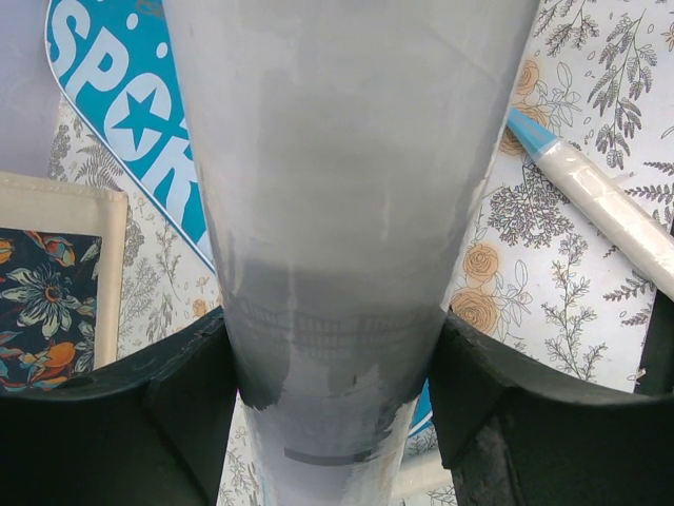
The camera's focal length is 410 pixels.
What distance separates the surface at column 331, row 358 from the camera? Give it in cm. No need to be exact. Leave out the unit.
9
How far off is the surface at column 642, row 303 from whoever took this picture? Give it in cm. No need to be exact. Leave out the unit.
28
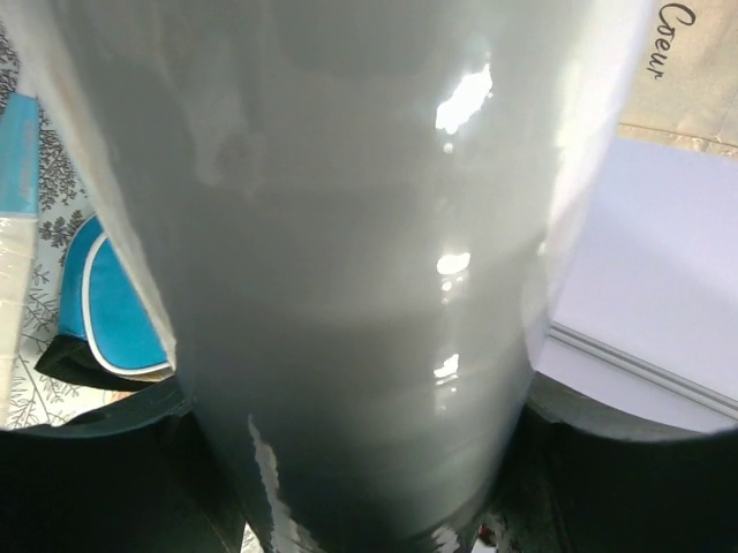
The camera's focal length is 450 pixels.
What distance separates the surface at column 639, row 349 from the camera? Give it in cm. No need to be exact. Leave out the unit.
91
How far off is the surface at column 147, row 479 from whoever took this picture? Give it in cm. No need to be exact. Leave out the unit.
7
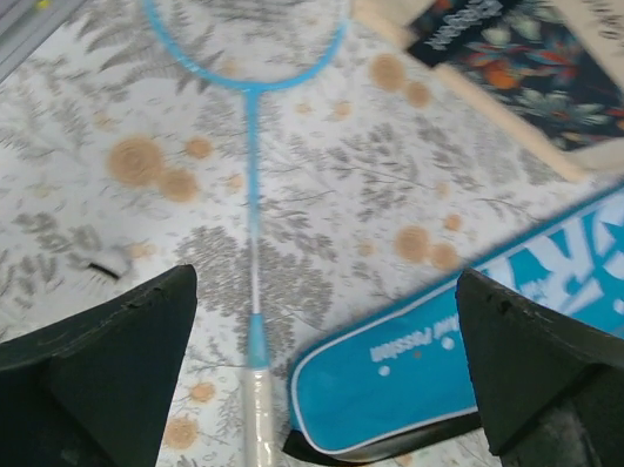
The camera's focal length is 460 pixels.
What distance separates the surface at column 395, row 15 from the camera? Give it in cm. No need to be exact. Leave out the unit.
44
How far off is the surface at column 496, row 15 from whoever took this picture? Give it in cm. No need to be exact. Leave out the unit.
37
